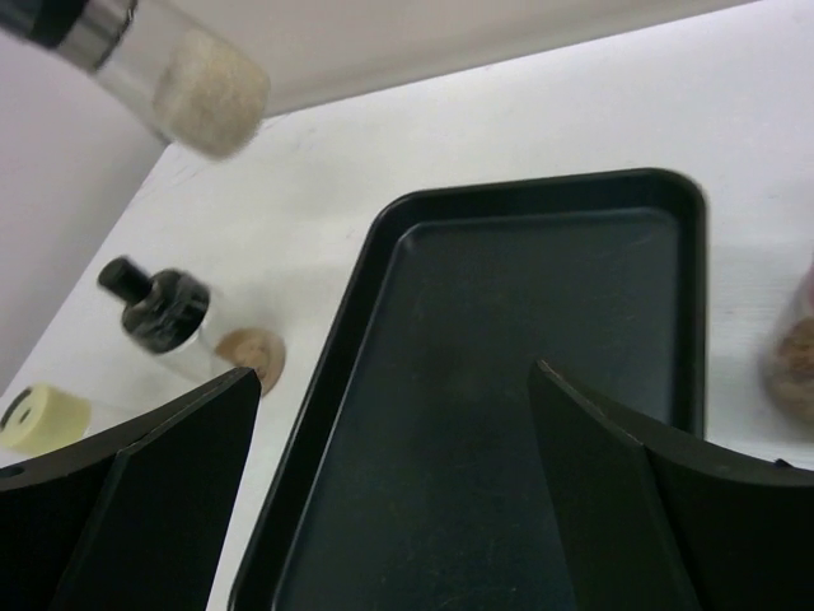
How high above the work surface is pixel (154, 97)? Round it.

~21 cm.

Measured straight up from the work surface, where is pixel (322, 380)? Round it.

~2 cm.

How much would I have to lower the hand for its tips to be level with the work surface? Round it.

~17 cm.

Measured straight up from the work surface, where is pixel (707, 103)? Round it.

~0 cm.

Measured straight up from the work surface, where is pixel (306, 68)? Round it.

~3 cm.

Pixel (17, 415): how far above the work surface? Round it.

~11 cm.

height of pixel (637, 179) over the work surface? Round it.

~2 cm.

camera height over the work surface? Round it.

~29 cm.

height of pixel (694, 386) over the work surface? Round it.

~2 cm.

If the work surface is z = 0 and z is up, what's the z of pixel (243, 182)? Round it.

~0 cm.

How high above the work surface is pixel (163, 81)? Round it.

~22 cm.

